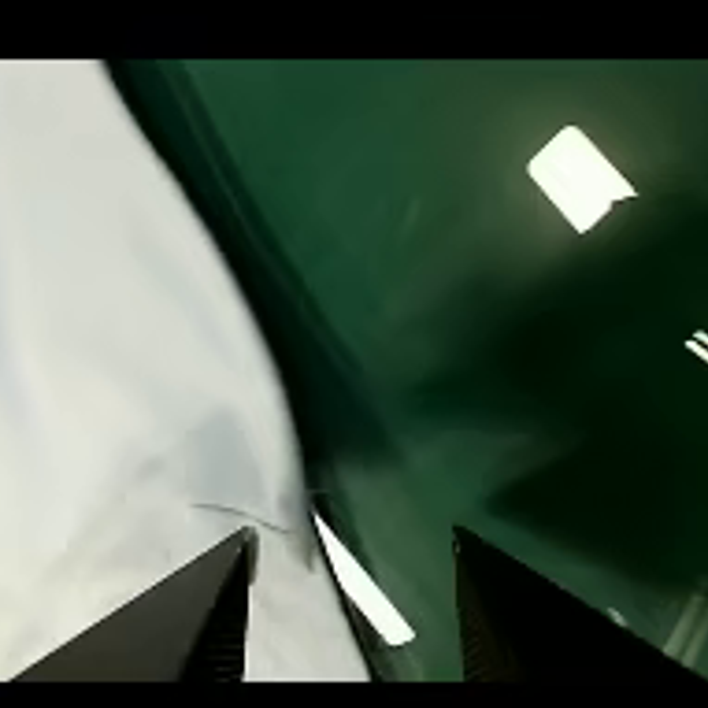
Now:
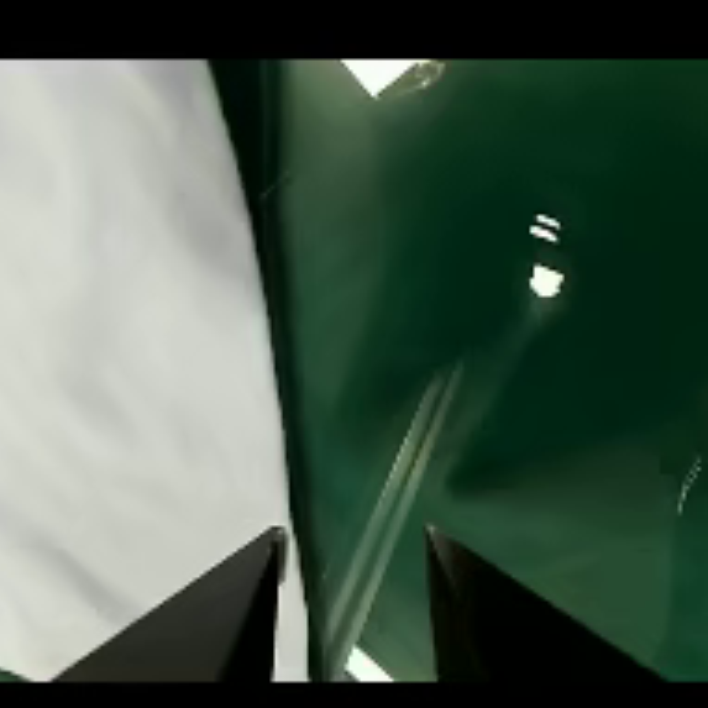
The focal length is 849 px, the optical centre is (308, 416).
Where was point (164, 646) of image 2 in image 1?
on the gripper
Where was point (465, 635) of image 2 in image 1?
on the gripper
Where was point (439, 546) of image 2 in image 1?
on the gripper
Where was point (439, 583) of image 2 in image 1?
on the gripper
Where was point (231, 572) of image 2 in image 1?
on the gripper
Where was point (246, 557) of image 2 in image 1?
on the gripper
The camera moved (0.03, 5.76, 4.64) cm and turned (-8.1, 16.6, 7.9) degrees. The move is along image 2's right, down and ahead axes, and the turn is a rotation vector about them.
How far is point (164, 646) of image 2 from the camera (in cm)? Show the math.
In image 1: it moves with the camera, so can't triangulate
Depth ≈ 13.6 cm
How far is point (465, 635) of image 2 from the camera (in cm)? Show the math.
In image 1: it moves with the camera, so can't triangulate
Depth ≈ 15.3 cm
